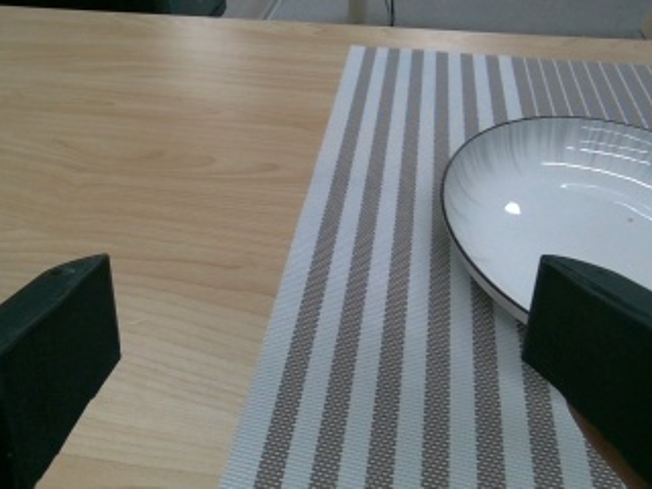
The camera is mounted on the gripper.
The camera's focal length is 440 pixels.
(1) Between the plate at pixel (587, 192) and the point at (616, 198), what's the distance? In mm, please. No need to be exact.
Solution: 17 mm
(2) Guess how far the point at (278, 143) is from the lens. In mm, please. No need to be exact.
Solution: 340 mm
(3) So how far away from us is the point at (363, 373) in this picture? In mm, please. No need to be exact.
Solution: 220 mm
(4) How much greater is the camera distance to the point at (435, 94) than to the point at (453, 249)? In mm, please. No need to be exact.
Solution: 114 mm
(5) From the camera's point of view, is the plate at pixel (587, 192) more than 100 mm away? True or false?
Solution: true
